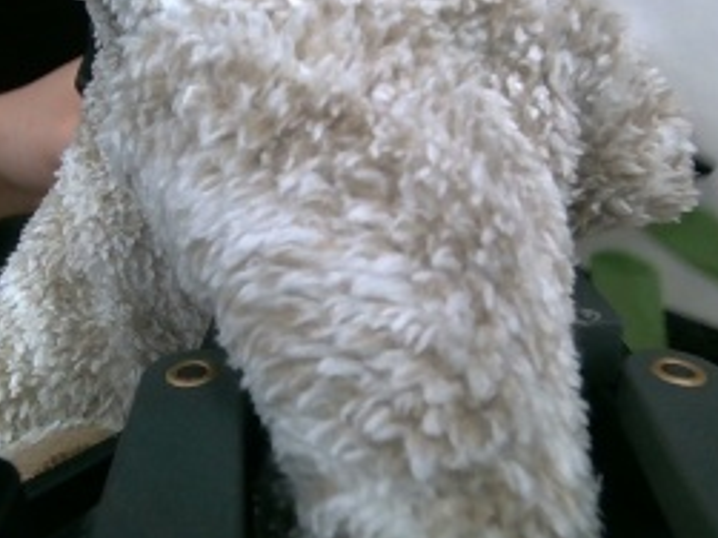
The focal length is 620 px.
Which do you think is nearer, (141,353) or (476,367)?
(476,367)

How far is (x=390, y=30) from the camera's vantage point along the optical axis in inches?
2.96

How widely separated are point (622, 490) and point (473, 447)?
0.023m

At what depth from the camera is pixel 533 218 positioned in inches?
2.90

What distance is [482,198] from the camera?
2.81 inches

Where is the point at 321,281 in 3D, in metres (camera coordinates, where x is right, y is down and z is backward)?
(-0.004, 0.001, -0.066)

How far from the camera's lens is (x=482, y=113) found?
7.5cm

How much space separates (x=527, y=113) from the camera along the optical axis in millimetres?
80

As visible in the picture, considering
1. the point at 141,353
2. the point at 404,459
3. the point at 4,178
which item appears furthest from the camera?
the point at 4,178

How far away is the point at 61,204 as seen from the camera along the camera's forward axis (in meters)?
0.110

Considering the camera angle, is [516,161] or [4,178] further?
[4,178]

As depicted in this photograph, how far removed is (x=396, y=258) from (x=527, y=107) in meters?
0.030

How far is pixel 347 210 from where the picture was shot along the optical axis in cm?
6.8

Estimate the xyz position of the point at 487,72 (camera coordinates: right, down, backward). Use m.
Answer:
(0.017, -0.025, -0.079)

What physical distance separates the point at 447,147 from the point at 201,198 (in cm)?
2.9

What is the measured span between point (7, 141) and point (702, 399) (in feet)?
0.857

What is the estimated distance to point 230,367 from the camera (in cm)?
7.4

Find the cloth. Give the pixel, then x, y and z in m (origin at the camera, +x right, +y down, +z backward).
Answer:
(359,224), at (0.000, -0.005, -0.068)
